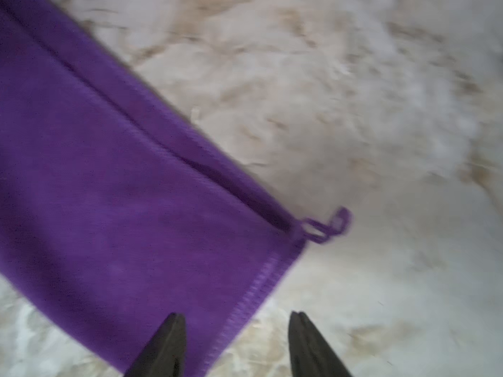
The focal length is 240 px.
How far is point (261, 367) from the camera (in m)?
0.18
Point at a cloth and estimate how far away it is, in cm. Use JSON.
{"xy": [50, 153], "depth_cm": 16.2}
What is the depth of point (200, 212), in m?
0.17
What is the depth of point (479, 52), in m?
0.18
